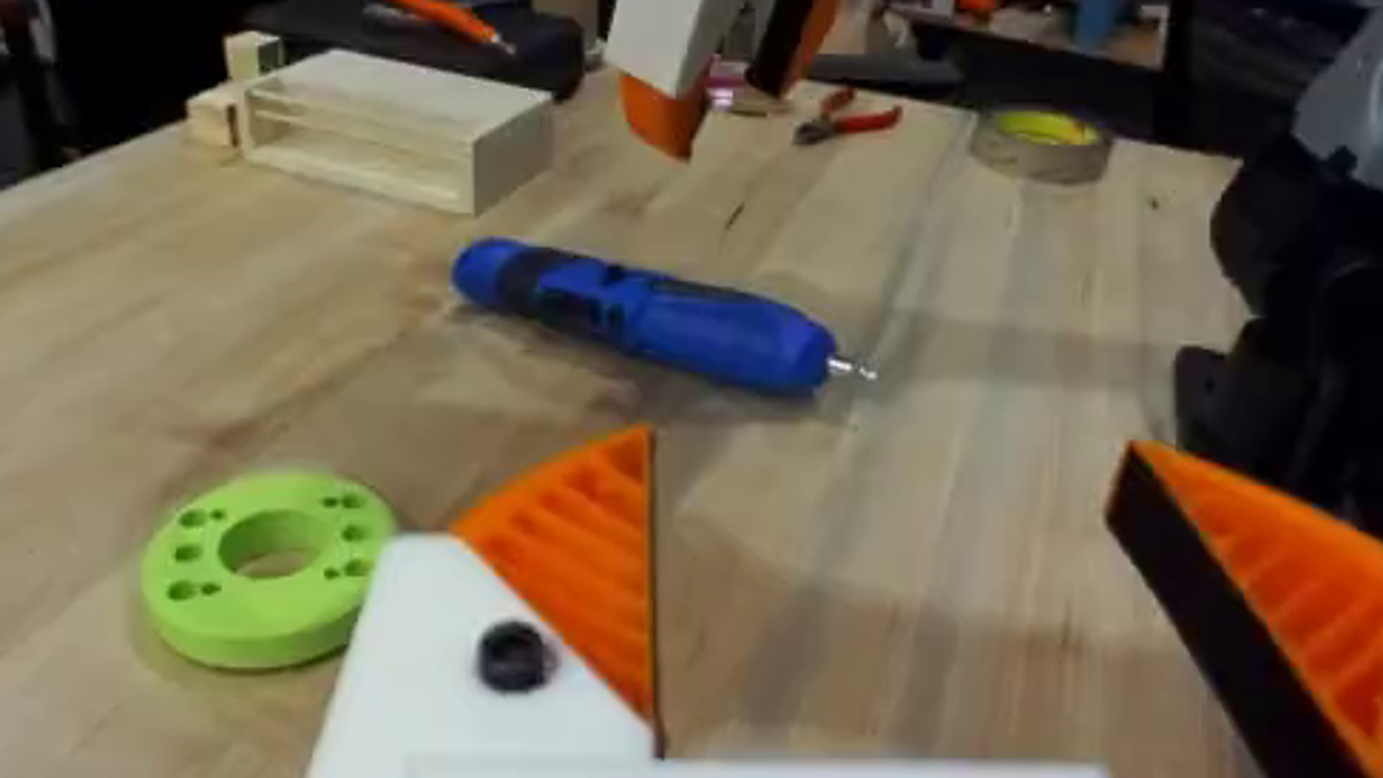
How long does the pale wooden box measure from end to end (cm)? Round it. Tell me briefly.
Looks like 21 cm.
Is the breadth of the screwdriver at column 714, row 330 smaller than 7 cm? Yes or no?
Yes
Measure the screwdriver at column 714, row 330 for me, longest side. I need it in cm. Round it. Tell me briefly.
I make the screwdriver at column 714, row 330 about 23 cm.
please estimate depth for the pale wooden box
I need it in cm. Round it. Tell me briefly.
Approximately 67 cm.
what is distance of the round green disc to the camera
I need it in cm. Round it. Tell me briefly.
Around 39 cm.
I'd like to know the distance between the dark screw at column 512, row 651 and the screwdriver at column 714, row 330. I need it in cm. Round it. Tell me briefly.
It comes to 37 cm.
